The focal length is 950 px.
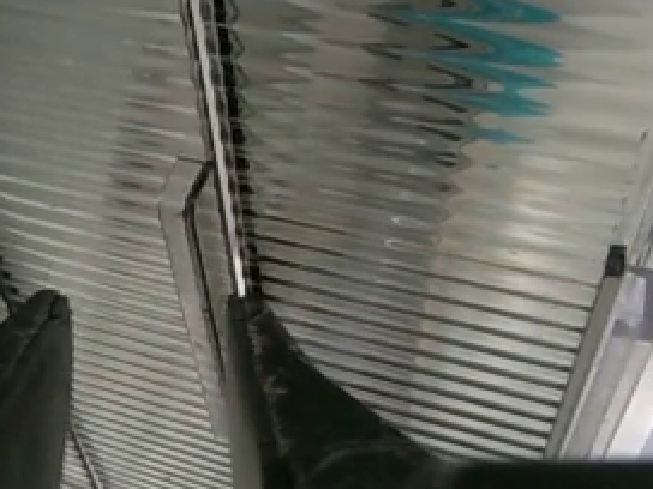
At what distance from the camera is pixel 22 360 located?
0.113m

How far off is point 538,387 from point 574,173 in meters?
0.043

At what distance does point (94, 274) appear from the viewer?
0.536ft

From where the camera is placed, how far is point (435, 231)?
128 millimetres

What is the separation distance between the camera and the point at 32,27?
0.397 feet

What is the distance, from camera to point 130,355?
7.23 inches

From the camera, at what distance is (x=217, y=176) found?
0.434 feet

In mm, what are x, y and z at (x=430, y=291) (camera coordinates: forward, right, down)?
(137, 14, 7)

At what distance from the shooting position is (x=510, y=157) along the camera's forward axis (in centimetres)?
11.6

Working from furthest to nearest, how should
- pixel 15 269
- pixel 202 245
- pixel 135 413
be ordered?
pixel 135 413
pixel 15 269
pixel 202 245

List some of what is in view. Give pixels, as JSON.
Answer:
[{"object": "clear drawer handle", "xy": [195, 252]}]

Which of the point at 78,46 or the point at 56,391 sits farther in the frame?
the point at 56,391

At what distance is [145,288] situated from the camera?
0.162 m

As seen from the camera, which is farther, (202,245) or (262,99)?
(202,245)

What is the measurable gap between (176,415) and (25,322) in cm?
7.7

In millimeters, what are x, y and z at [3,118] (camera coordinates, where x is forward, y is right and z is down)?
(137, -49, -19)

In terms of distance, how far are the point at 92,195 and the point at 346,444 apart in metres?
0.074

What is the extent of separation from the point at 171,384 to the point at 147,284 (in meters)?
0.035
